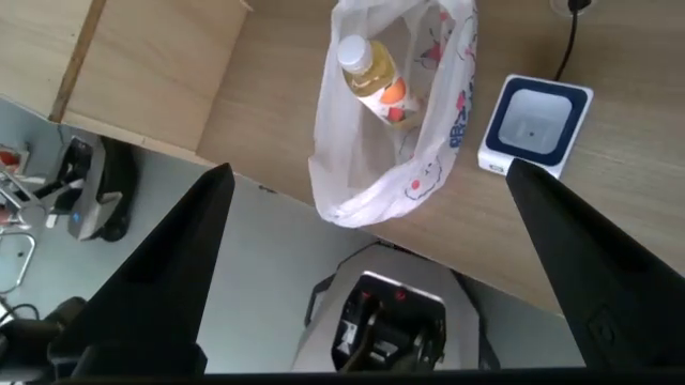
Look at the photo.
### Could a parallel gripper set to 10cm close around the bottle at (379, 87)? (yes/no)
Yes

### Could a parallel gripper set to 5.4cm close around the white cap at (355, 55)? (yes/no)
Yes

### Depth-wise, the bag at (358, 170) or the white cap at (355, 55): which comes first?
white cap

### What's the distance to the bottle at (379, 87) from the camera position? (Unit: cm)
42.2

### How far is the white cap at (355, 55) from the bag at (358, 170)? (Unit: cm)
17.6

